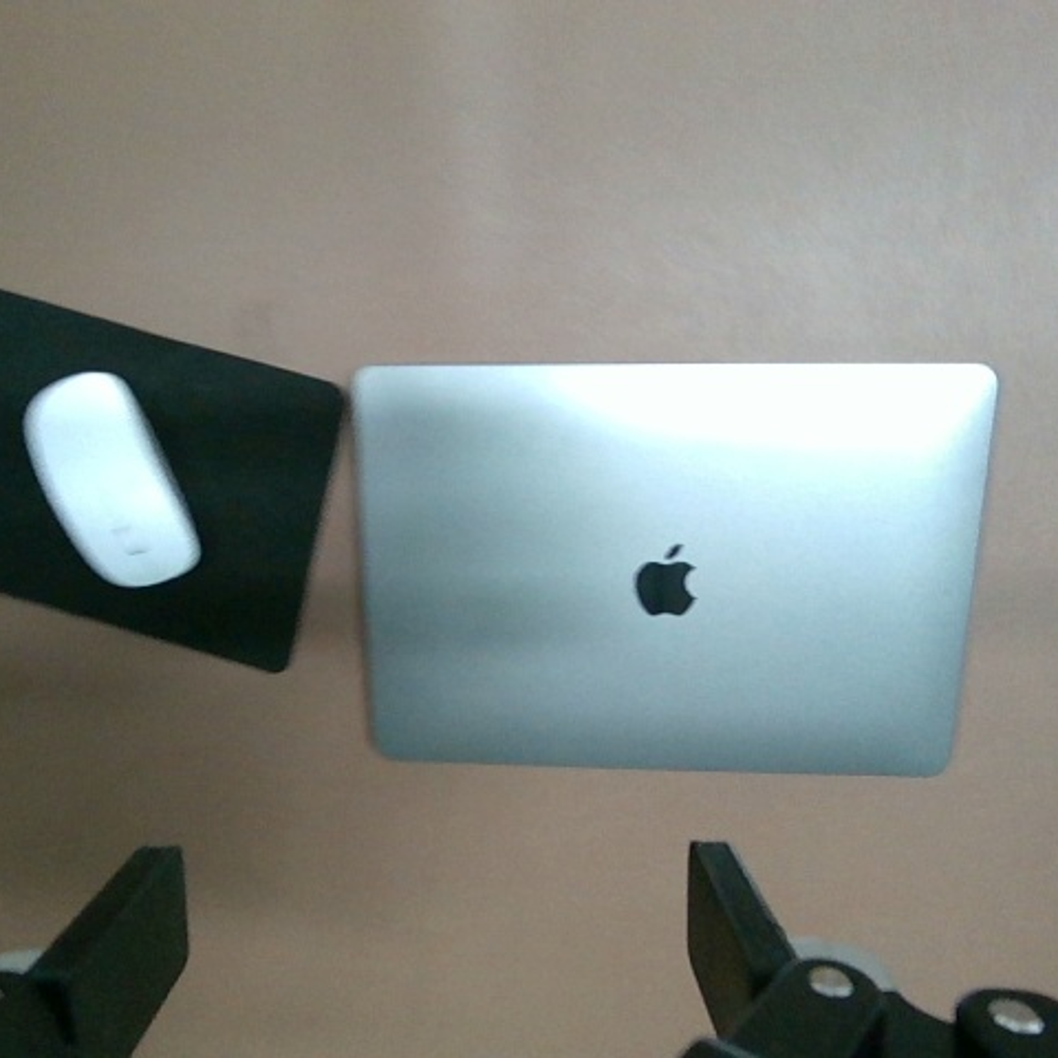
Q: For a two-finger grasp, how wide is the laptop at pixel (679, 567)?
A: It's about 21.0 centimetres across.
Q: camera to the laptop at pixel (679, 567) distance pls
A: 42.8 centimetres.
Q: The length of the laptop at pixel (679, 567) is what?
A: I'd say 30.5 centimetres.
